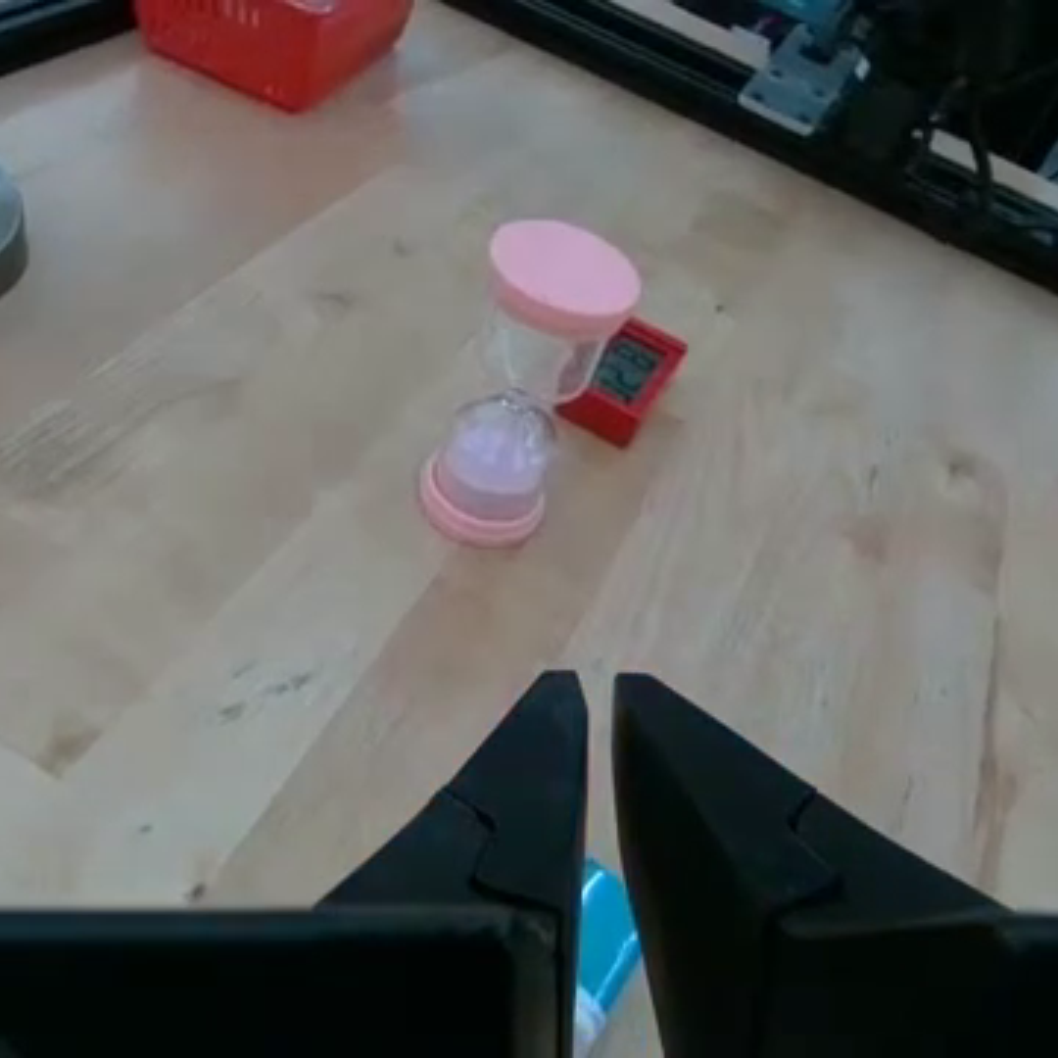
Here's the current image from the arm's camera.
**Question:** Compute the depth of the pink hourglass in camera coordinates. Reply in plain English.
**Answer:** The distance between the lens and the pink hourglass is 0.256 metres.

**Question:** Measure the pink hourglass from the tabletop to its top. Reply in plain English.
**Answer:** As it sits, the pink hourglass is 0.098 metres tall.

